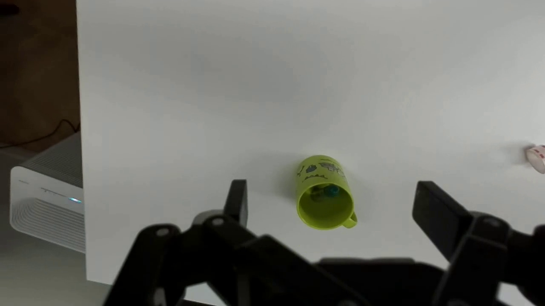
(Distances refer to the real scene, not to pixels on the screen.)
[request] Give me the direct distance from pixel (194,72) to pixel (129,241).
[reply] Around 37.9 cm.
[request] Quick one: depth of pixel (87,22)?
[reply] Around 45.6 cm.
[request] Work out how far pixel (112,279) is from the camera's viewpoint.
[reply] Around 68.1 cm.
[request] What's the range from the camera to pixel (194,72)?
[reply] Around 47.9 cm.
